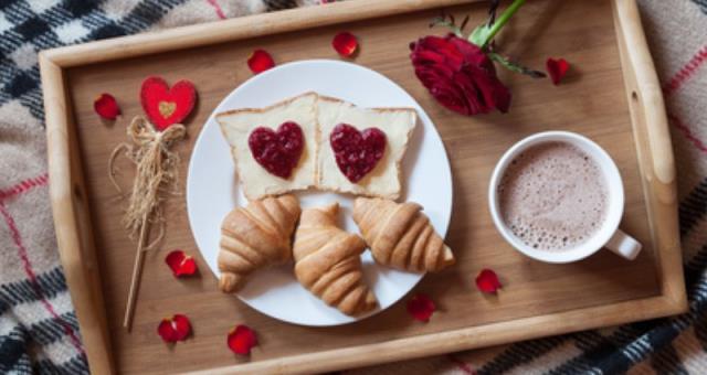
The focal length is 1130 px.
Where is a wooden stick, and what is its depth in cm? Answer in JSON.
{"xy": [136, 276], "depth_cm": 98.3}
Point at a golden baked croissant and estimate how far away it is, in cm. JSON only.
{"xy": [331, 261], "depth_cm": 94.2}
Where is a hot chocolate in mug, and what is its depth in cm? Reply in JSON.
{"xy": [554, 202], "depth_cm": 94.3}
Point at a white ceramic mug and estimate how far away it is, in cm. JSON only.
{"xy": [612, 203], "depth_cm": 93.8}
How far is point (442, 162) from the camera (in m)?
0.973
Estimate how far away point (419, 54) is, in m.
0.956
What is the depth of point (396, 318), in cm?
98.2
